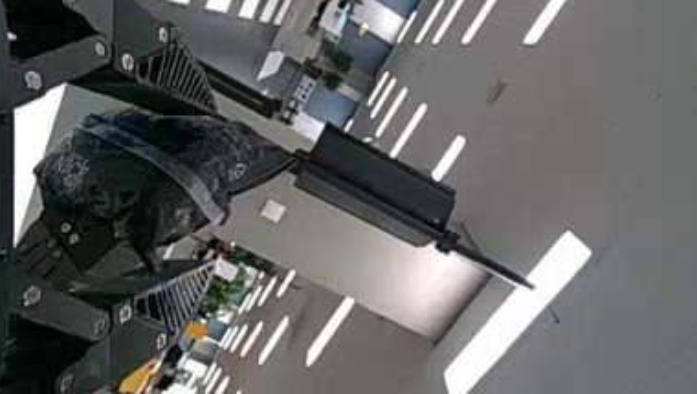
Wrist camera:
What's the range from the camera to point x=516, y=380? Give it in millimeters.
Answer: Maybe 2059 millimeters.
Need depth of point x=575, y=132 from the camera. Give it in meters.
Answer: Roughly 2.577 meters.
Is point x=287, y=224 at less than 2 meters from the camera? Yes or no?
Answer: No
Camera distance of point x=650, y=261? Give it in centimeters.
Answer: About 170.4 centimeters from the camera.
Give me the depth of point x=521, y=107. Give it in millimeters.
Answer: Approximately 3379 millimeters.
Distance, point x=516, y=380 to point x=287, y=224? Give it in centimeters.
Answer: About 155.3 centimeters.
